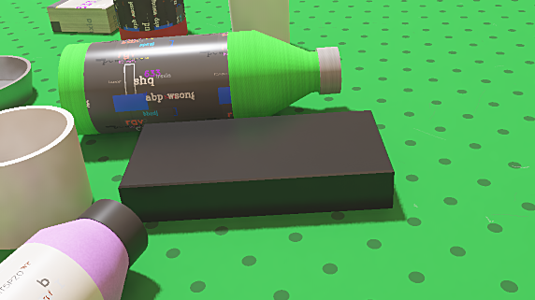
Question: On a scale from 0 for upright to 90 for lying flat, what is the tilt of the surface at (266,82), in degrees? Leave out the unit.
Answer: 13

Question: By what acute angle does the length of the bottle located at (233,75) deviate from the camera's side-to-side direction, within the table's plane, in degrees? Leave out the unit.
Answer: 2

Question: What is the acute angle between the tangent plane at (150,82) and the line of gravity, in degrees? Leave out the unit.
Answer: 26

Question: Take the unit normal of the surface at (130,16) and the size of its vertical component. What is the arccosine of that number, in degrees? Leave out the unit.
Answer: 90

